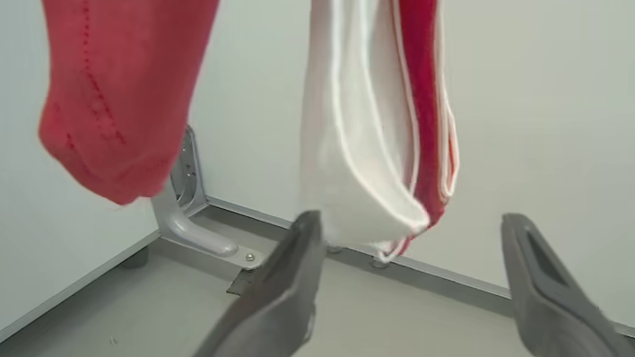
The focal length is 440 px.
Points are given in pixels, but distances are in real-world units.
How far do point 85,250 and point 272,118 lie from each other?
385 mm

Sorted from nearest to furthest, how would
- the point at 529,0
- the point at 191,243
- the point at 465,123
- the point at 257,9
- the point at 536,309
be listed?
the point at 536,309
the point at 529,0
the point at 465,123
the point at 257,9
the point at 191,243

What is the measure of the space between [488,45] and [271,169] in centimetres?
47.9

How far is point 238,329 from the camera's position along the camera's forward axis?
0.077m

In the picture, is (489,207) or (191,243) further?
(191,243)

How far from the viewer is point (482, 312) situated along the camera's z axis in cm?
78.9

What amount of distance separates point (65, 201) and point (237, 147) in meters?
0.308

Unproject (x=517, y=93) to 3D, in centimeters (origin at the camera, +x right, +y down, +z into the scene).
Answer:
(28.2, -12.3, 59.5)

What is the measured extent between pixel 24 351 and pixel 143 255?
26.2cm

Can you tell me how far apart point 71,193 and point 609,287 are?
0.865 m

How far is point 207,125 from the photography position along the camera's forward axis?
946mm

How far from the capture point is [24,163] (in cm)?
68.3

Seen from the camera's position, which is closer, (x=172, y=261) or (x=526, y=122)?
(x=526, y=122)

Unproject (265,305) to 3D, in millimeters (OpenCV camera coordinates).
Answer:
(-10, 23, 81)

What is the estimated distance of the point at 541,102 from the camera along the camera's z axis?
1.906 ft

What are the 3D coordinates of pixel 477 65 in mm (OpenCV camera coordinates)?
(228, -163, 612)

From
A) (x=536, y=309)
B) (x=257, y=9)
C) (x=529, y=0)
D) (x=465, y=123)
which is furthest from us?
(x=257, y=9)

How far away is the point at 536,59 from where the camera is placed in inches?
22.24

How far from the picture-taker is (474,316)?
2.565 feet

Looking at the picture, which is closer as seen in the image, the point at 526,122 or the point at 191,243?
the point at 526,122

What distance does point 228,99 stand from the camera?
34.98 inches

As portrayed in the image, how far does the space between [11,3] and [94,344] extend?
522 millimetres

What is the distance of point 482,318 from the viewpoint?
0.776m
